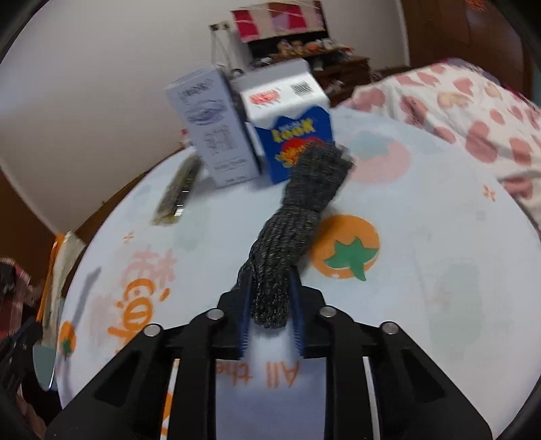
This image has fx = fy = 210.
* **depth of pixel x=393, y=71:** 2245 millimetres
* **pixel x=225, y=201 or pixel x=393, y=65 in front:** pixel x=225, y=201
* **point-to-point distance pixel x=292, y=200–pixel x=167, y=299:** 136 millimetres
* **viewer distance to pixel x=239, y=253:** 174 millimetres
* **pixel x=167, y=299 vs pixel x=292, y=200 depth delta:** 29 millimetres
